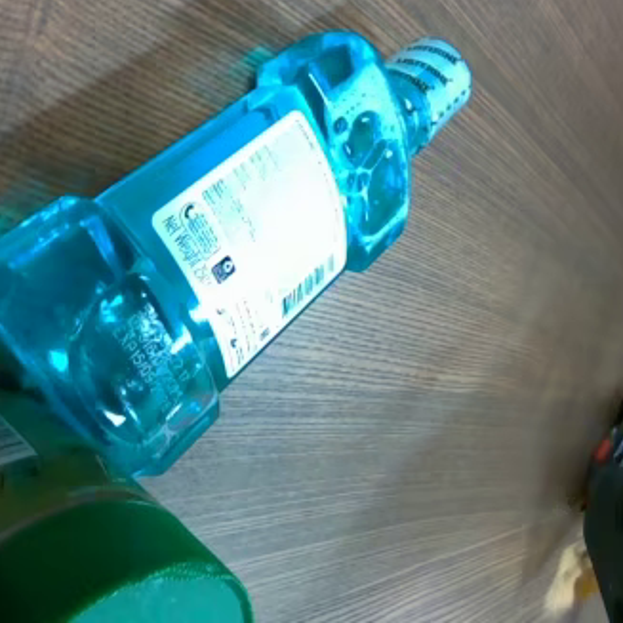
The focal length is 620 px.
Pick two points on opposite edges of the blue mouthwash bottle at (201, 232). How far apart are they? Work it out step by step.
Physical span ≈ 13.0 cm
Edges: (44, 390), (378, 56)
Span in pixels = √((378 − 44)² + (390 − 56)²) = 472 px
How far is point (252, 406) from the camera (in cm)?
23.7
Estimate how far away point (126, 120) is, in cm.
16.9
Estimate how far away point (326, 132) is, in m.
0.177
